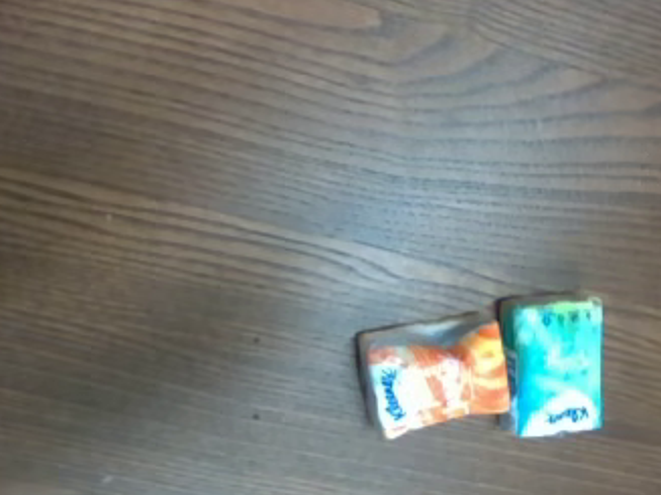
Measure the width of the small orange packet from the image. No need to be exact. Don't use digits. -> Three inches
From this vantage point, how far off is the small orange packet? No need to be exact. Don't use digits. -> Thirteen inches
